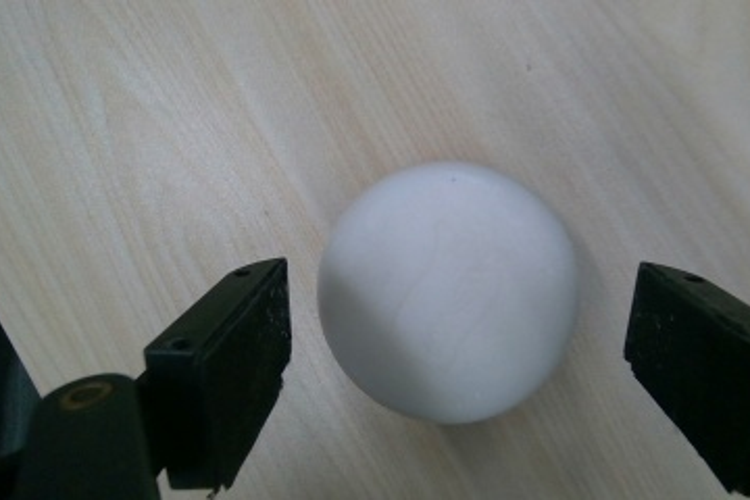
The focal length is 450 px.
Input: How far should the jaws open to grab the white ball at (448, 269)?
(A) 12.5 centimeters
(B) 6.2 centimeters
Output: (B)
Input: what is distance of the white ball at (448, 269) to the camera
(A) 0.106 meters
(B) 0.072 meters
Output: (A)
